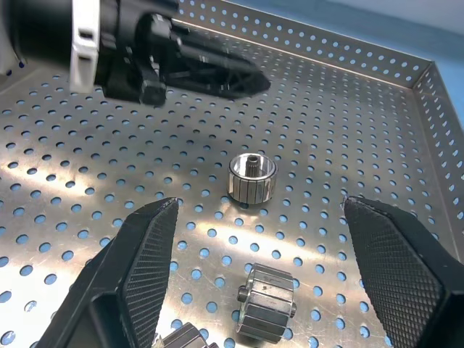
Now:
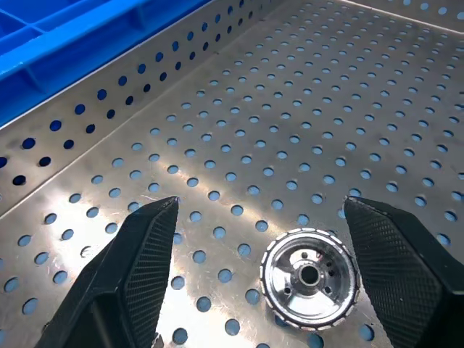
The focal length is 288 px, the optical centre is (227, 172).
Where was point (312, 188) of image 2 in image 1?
[140, 124]
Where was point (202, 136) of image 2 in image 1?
[59, 103]
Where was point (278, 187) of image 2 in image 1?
[116, 126]
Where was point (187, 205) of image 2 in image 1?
[51, 142]
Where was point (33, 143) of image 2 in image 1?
out of view
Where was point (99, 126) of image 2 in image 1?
out of view
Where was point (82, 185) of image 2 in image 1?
out of view
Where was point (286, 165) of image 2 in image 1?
[122, 114]
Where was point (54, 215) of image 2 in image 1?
out of view
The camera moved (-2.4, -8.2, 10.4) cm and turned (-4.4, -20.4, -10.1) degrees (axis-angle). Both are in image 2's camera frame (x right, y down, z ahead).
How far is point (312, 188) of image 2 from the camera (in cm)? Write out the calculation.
In image 1: (140, 124)
Lens distortion: small
Without the rotation = (140, 124) rotated by (4.4, 20.4, 10.1) degrees = (255, 98)
Parallax in y = 98 - 188 = -90 px
Pixels from centre = 98 - 172 = -74 px
Depth = (focal length * move down - pixels from centre * move ahead) / parallax = (288 * (-8.2) - (-74) * 10.4) / (-90) = (-2361.6 - (-769.6)) / (-90) = -1592 / (-90) = 17.7 cm
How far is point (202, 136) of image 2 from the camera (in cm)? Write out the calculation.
In image 1: (59, 103)
Lens distortion: small
Without the rotation = (59, 103) rotated by (4.4, 20.4, 10.1) degrees = (189, 71)
Parallax in y = 71 - 136 = -65 px
Pixels from centre = 71 - 172 = -101 px
Depth = (focal length * move down - pixels from centre * move ahead) / parallax = (288 * (-8.2) - (-101) * 10.4) / (-65) = (-2361.6 - (-1050.4)) / (-65) = -1311.2 / (-65) = 20.2 cm
